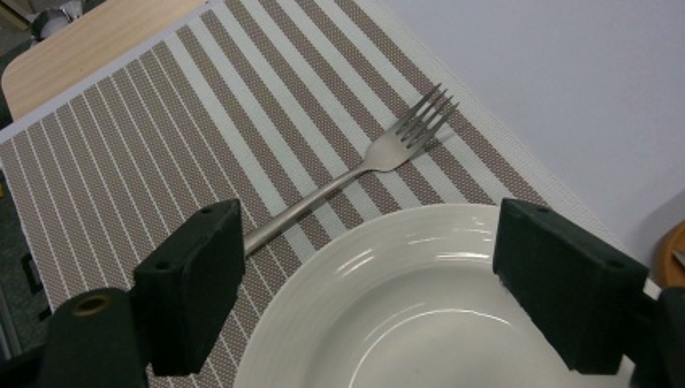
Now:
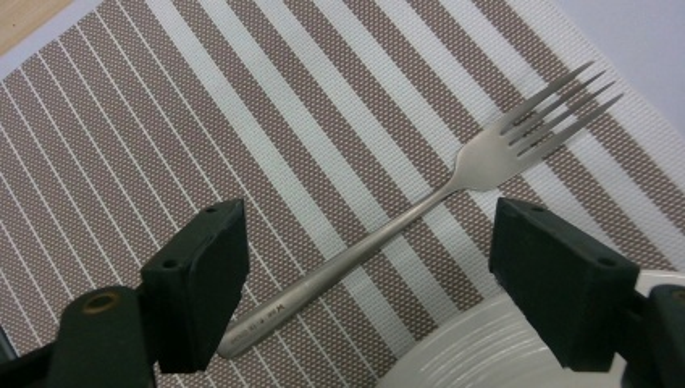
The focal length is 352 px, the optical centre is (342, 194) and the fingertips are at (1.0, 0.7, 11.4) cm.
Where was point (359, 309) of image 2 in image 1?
[294, 253]
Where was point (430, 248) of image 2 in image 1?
[347, 210]
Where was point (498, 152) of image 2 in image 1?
[394, 145]
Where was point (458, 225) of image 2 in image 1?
[366, 195]
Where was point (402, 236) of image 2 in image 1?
[327, 202]
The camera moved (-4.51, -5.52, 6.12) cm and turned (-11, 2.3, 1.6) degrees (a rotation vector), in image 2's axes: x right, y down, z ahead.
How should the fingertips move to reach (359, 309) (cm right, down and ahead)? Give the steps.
Match in image 1: (294, 253)
Lens distortion: small
Without the rotation = (294, 253) rotated by (11, -2.3, -1.6) degrees = (281, 187)
Shift in y = 187 - 309 = -122 px
Pixels from centre = 187 - 194 = -7 px
Depth = (focal length × move down - pixels from centre × move ahead) / shift = (352 × (-5.52) - (-7) × 6.12) / (-122) = (-1943.04 - (-42.84)) / (-122) = -1900.2 / (-122) = 15.6 cm
Right of the camera = (x - centre x) × depth / focal length = (359 - 342) × 15.6 / 352 = 0.8 cm
Down from the camera = (y - centre y) × depth / focal length = (309 - 194) × 15.6 / 352 = 5.1 cm
From the fingertips = (right, down, depth) - fingertips = (0.8, 5.1, 15.6) - (1.0, 0.7, 11.4) = (-0.2, 4.4, 4.2) cm
Between the fingers? no
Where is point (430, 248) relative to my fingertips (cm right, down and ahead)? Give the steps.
Match in image 1: (347, 210)
Lens distortion: small
Without the rotation = (347, 210) rotated by (11, -2.3, -1.6) degrees = (332, 142)
Shift in y = 142 - 248 = -106 px
Pixels from centre = 142 - 194 = -52 px
Depth = (focal length × move down - pixels from centre × move ahead) / shift = (352 × (-5.52) - (-52) × 6.12) / (-106) = (-1943.04 - (-318.24)) / (-106) = -1624.8 / (-106) = 15.3 cm
Right of the camera = (x - centre x) × depth / focal length = (430 - 342) × 15.3 / 352 = 3.8 cm
Down from the camera = (y - centre y) × depth / focal length = (248 - 194) × 15.3 / 352 = 2.3 cm
From the fingertips = (right, down, depth) - fingertips = (3.8, 2.3, 15.3) - (1.0, 0.7, 11.4) = (2.8, 1.6, 3.9) cm
Between the fingers? no
